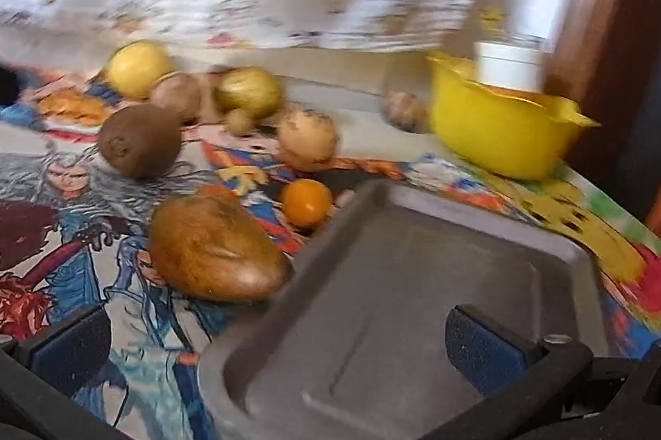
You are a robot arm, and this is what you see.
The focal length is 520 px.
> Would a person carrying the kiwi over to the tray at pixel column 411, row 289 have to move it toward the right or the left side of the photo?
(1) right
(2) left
(1)
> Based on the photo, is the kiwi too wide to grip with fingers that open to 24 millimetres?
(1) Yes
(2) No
(1)
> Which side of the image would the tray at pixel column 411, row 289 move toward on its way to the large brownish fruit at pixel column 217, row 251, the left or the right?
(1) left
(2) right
(1)
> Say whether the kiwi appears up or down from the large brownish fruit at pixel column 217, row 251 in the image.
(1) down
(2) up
(2)
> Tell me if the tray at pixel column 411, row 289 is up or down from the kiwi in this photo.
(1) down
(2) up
(1)
